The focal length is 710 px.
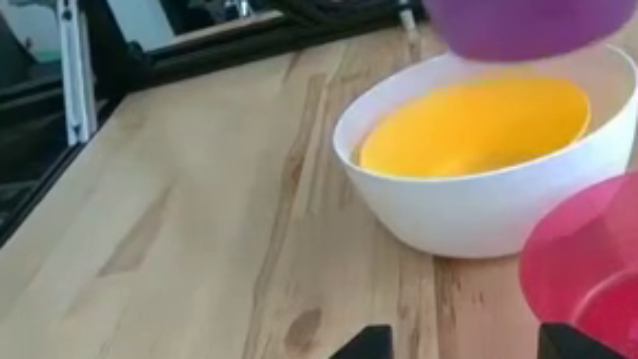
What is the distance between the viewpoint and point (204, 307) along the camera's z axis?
15.17 inches

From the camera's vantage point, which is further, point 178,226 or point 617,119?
point 178,226

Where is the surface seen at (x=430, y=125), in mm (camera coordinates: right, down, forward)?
(66, -31, 415)

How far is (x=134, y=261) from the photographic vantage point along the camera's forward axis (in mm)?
454

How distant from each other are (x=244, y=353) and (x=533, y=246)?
0.488 ft

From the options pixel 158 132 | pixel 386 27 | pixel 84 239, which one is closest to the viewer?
pixel 84 239

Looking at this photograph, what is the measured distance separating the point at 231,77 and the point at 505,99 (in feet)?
1.245

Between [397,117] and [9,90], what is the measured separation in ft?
1.813

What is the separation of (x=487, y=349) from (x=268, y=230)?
0.181 metres

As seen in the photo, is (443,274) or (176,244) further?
(176,244)

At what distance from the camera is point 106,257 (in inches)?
18.59

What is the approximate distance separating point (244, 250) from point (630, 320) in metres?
0.229

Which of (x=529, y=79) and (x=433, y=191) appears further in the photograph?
(x=529, y=79)

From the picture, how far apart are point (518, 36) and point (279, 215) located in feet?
0.631

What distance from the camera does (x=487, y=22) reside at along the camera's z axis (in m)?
0.326

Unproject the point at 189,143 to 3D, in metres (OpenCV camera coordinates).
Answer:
(-0.103, -0.028, 0.604)

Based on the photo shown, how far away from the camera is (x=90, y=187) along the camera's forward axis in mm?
586

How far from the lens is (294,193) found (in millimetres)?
469

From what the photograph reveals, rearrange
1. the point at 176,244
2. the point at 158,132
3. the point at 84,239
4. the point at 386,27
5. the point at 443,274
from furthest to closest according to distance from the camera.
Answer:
the point at 386,27
the point at 158,132
the point at 84,239
the point at 176,244
the point at 443,274

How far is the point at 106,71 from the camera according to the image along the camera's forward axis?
2.480 ft

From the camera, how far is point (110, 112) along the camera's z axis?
2.422ft

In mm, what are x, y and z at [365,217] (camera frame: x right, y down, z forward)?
(28, 23, 415)

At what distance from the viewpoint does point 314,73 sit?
66.9cm
